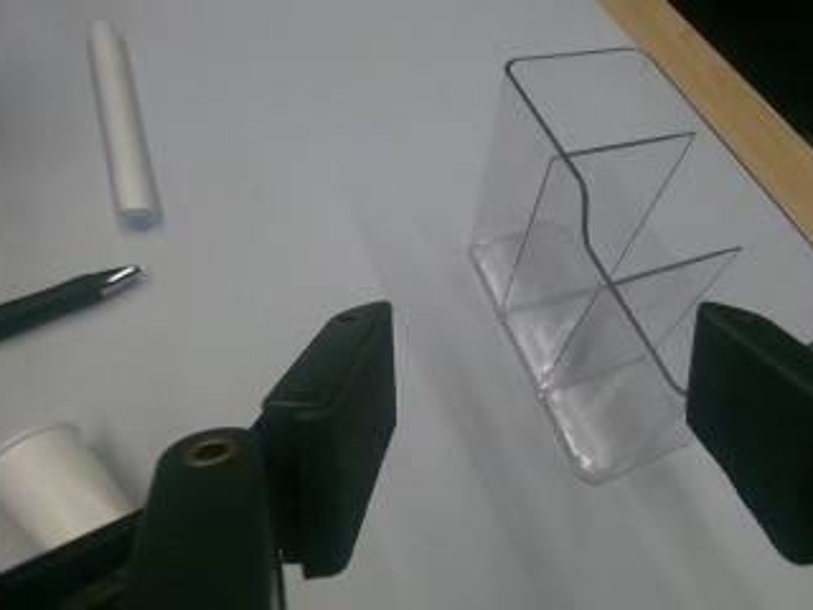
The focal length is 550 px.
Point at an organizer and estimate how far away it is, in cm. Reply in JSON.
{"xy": [626, 153], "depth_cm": 19.0}
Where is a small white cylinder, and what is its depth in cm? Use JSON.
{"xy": [47, 476], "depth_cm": 16.4}
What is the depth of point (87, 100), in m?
0.28
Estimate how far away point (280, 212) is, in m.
0.27
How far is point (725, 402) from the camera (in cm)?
9.4
